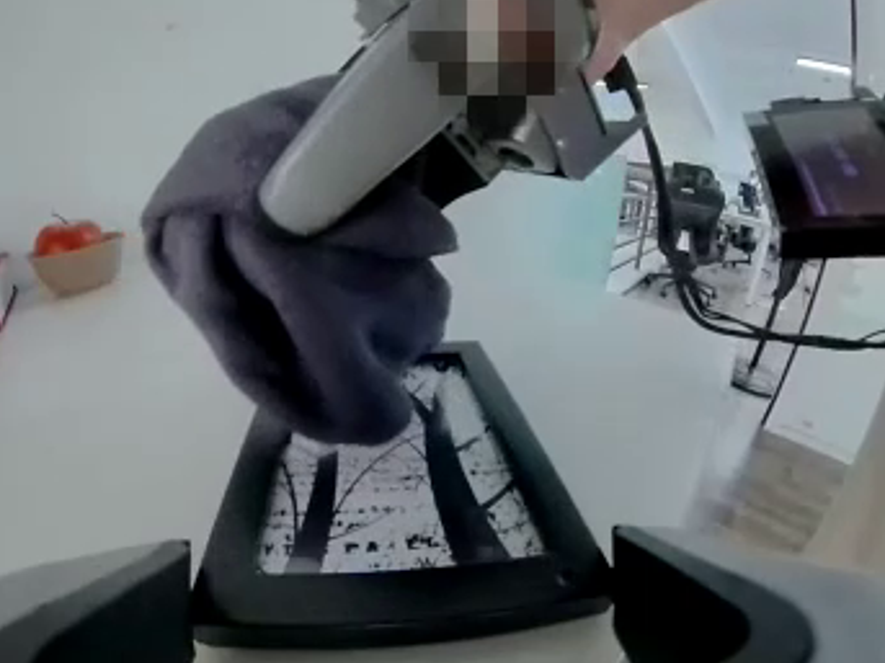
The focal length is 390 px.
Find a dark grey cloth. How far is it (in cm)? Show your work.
Position in the image: (318, 326)
Endpoints: (214, 348), (415, 187)
Size in the image = √((415 - 214)² + (348 - 187)²) = 258 px
True size ≈ 9.1 cm
Depth = focal length · true size / size in the image = 390 · 9.1 / 258 = 13.8 cm
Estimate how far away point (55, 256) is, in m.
0.313
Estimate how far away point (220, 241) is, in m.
0.124
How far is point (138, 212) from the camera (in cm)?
46.3
